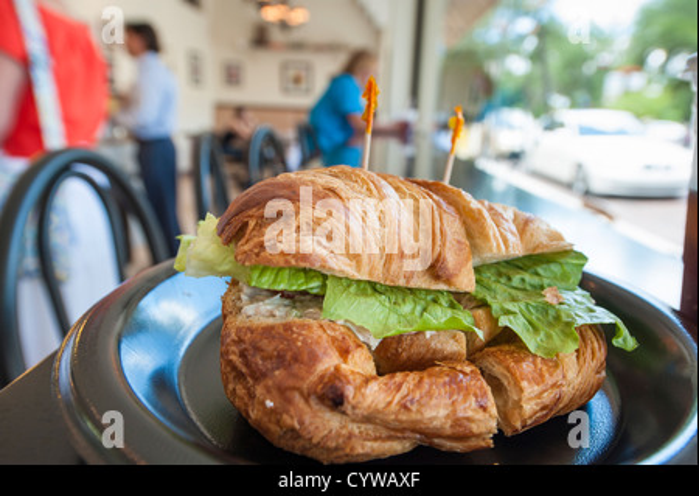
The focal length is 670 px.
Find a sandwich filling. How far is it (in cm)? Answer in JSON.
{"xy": [409, 308], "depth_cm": 25.0}
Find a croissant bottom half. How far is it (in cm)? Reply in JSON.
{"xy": [392, 406], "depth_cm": 21.1}
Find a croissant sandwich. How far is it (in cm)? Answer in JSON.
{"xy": [396, 316], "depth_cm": 24.5}
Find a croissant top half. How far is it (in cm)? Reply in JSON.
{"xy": [379, 229], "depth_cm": 24.3}
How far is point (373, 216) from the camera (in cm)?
24.2
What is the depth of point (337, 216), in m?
0.231
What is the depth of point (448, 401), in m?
0.215
